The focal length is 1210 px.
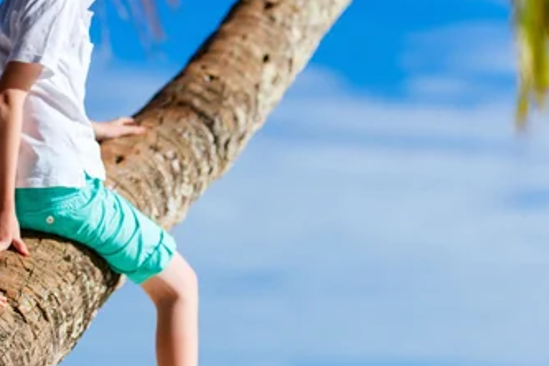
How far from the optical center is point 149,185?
396 centimetres

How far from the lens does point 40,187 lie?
3.25 metres

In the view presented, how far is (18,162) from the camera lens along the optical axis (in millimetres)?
3268

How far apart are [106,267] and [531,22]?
5147 mm

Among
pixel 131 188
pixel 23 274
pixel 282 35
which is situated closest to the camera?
pixel 23 274

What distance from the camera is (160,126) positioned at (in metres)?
4.25

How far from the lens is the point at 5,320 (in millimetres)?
2983

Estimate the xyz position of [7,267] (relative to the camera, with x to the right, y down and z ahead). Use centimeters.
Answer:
(-70, 22, 316)

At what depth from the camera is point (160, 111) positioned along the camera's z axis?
171 inches

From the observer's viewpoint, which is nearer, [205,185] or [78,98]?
[78,98]

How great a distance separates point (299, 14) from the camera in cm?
501

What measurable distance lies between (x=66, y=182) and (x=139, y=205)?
1.99 feet

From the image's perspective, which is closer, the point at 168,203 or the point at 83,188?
the point at 83,188

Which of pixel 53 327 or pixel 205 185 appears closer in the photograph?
pixel 53 327

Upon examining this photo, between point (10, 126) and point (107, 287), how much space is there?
0.63 m

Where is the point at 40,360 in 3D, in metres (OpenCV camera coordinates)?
(-0.61, 0.46, 3.12)

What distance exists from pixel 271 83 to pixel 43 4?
5.45 ft

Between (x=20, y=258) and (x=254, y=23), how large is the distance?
6.45 feet

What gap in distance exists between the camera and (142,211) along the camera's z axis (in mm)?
3893

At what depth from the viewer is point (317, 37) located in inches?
204

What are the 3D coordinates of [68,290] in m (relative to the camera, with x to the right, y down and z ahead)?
(-0.56, 0.29, 3.27)

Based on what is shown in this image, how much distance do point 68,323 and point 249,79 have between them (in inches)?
63.7

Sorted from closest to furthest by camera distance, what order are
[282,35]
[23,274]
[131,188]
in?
[23,274] < [131,188] < [282,35]
